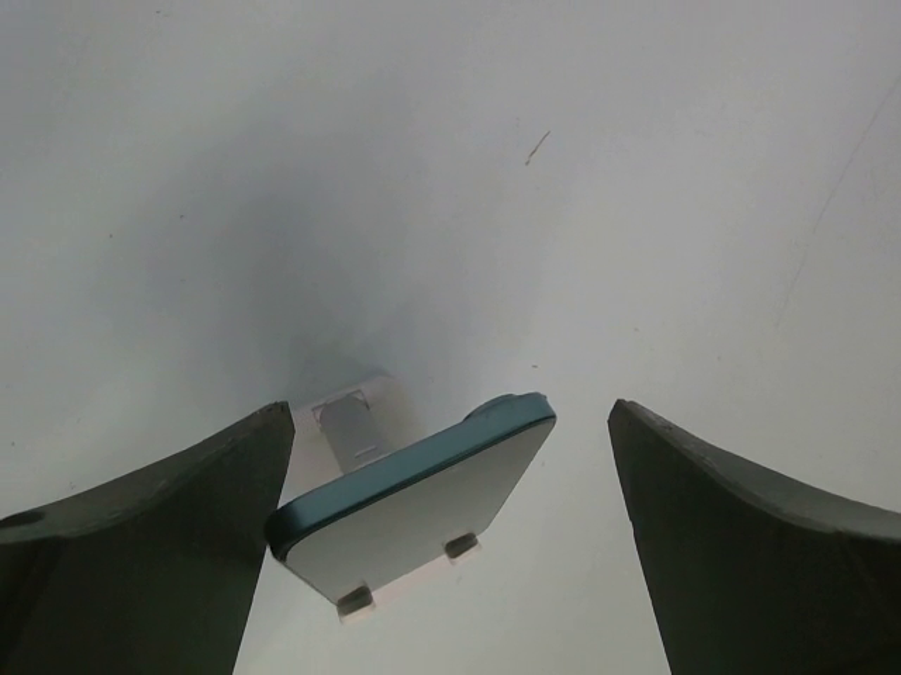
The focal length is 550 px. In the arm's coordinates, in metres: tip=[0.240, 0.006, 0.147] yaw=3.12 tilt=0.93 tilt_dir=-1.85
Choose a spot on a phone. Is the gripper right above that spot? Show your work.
Phone: pixel (423, 495)
Where the gripper would land: (448, 407)
Offset right in the image ≈ -0.012 m
Offset up in the image ≈ -0.019 m
Image right, in the arm's axes = (cos(yaw), sin(yaw)) = (cos(3.12), sin(3.12)) = (-1.000, 0.022)
Image up, in the arm's axes = (-sin(yaw), cos(yaw)) = (-0.022, -1.000)
Move = offset right × image right + offset up × image up = -0.012 × (-1.000, 0.022) + (-0.019) × (-0.022, -1.000) = (0.012, 0.019) m
Goal = tip + move = (0.240, 0.006) + (0.012, 0.019) = (0.252, 0.025) m
Distance to move = √(0.012² + 0.019²) = 0.022 m
Lined up (within 0.02 m)? 0.022 ≥ 0.02, so no
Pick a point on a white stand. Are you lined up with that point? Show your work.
White stand: pixel (352, 423)
Where the gripper would land: (448, 407)
Offset right in the image ≈ -0.009 m
Offset up in the image ≈ -0.020 m
Image right, in the arm's axes = (cos(yaw), sin(yaw)) = (cos(3.12), sin(3.12)) = (-1.000, 0.022)
Image up, in the arm's axes = (-sin(yaw), cos(yaw)) = (-0.022, -1.000)
Move = offset right × image right + offset up × image up = -0.009 × (-1.000, 0.022) + (-0.020) × (-0.022, -1.000) = (0.009, 0.020) m
Goal = tip + move = (0.240, 0.006) + (0.009, 0.020) = (0.249, 0.026) m
Distance to move = √(0.009² + 0.020²) = 0.022 m
Lined up (within 0.02 m)? 0.022 ≥ 0.02, so no
